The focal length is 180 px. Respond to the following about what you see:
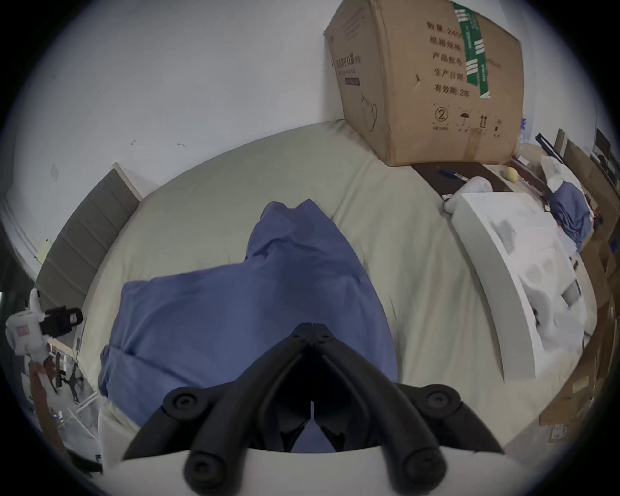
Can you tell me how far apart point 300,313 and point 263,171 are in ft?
1.536

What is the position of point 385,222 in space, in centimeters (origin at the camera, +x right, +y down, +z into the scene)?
(12.9, -4.5, 29.7)

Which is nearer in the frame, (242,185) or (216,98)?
(242,185)

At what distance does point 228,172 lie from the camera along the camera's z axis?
2.030ft

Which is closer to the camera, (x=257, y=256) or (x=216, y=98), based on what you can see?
(x=257, y=256)

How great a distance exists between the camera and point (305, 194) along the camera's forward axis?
1.299ft

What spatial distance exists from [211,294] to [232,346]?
4.01 inches

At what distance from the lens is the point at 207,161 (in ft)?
2.826

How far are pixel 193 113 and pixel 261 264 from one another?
3.324ft

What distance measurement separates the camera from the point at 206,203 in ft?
1.655

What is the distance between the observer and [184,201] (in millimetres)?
586

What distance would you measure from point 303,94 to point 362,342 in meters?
1.013

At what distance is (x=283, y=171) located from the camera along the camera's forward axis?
501mm

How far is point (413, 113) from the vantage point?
0.987 feet

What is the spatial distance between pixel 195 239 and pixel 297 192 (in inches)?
10.77

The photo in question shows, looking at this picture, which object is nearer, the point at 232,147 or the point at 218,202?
the point at 218,202

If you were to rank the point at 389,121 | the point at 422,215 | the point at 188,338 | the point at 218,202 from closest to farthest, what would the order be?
the point at 188,338 < the point at 422,215 < the point at 389,121 < the point at 218,202

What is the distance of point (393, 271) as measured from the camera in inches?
9.40

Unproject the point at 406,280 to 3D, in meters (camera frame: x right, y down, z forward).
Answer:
(0.131, 0.044, 0.225)

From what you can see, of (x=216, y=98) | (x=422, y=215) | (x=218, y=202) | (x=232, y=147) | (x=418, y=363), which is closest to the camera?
(x=418, y=363)

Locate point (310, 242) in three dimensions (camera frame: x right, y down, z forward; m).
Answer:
(0.001, -0.009, 0.280)

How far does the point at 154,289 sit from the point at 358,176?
55.5 cm

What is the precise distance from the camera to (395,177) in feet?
1.233
